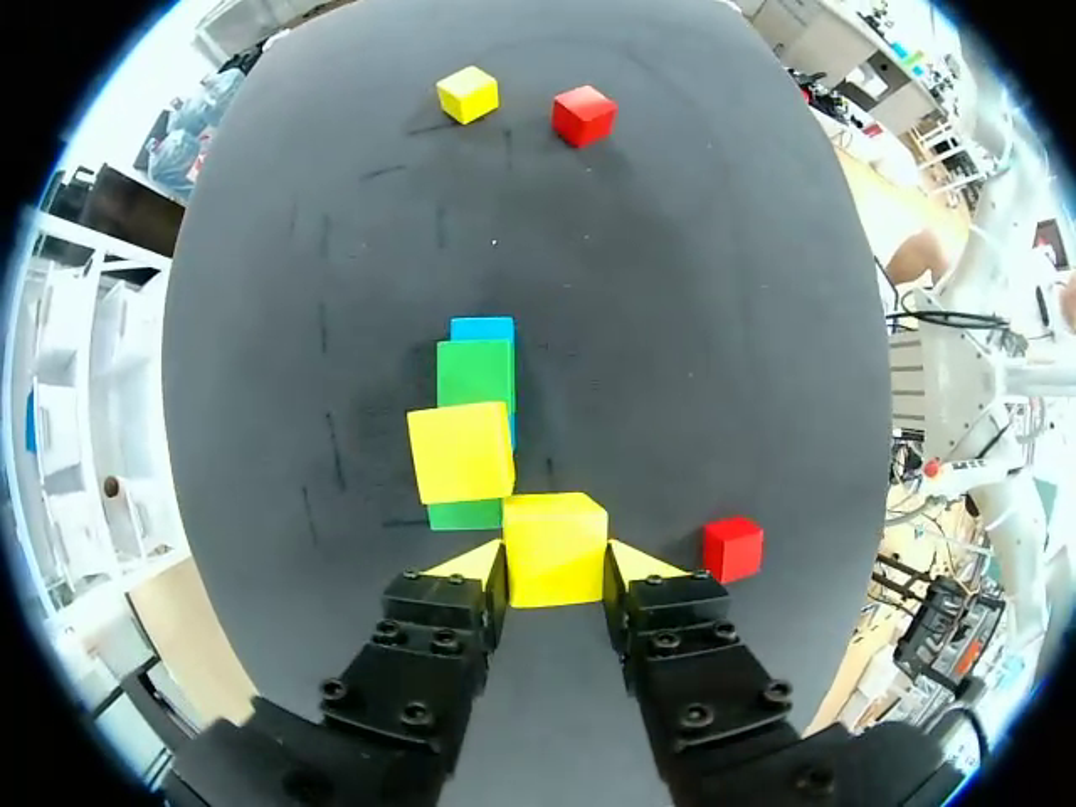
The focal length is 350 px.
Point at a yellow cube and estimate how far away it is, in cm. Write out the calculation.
Pixel: (555, 547)
Edges: (506, 550), (606, 550)
Size in pixels = 606 - 506 = 100 px
Physical size ≈ 3.1 cm
Depth = focal length * physical size / size in pixels = 350 * 3.1 / 100 = 10.8 cm
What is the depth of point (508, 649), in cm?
20.2
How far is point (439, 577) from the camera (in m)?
0.084
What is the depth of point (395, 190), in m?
0.183
